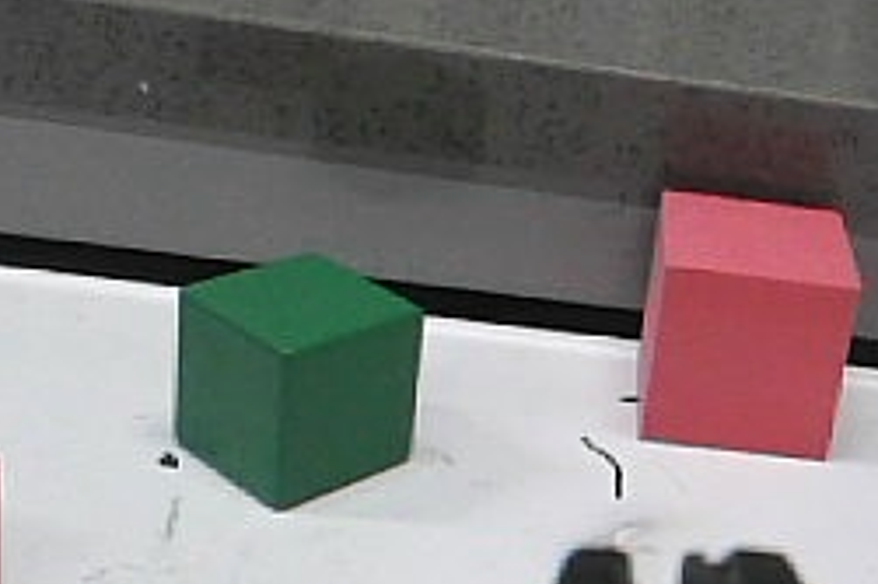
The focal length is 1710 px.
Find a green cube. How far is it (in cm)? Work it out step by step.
Pixel: (299, 358)
Edge pixels: (293, 505), (303, 257)
Span in the image = √((303 - 293)² + (505 - 257)²) = 248 px
Real span ≈ 7.1 cm
Distance from the camera = focal length × real span / span in the image = 1710 × 7.1 / 248 = 49.0 cm
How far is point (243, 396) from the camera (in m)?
0.455
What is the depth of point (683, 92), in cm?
55.1
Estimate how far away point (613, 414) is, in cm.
53.6
